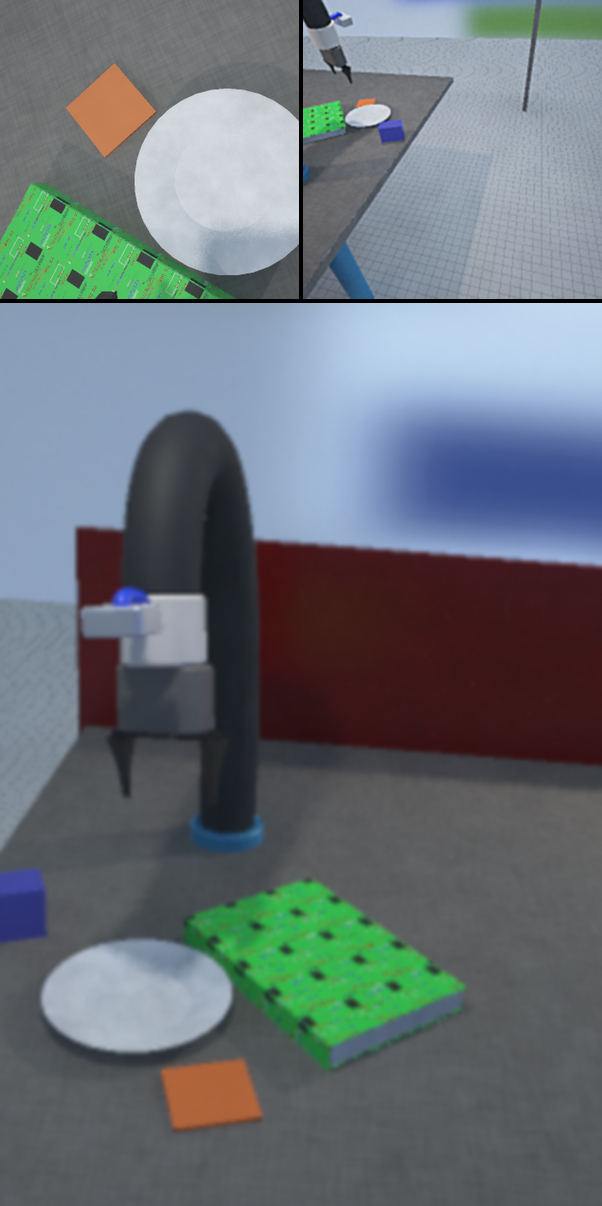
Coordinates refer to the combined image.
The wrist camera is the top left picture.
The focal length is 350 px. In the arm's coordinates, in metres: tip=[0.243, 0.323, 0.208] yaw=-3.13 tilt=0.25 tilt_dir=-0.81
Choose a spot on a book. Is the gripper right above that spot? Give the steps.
Book: at (79, 265)
Going straight down, the gripper lands at: (232, 242)
Error right in the image ≈ -0.141 m
Error up in the image ≈ -0.023 m
Image right, in the arm's axes = (cos(yaw), sin(yaw)) = (cos(-3.13), sin(-3.13)) = (-1.000, -0.012)
Image up, in the arm's axes = (-sin(yaw), cos(yaw)) = (0.012, -1.000)
Move = error right × image right + error up × image up = -0.141 × (-1.000, -0.012) + (-0.023) × (0.012, -1.000) = (0.141, 0.025) m
Goal = tip + move = (0.243, 0.323) + (0.141, 0.025) = (0.384, 0.348) m
Length of the move = √(0.141² + 0.025²) = 0.143 m
Lined up (within 0.02 m)? 0.143 ≥ 0.02, so no
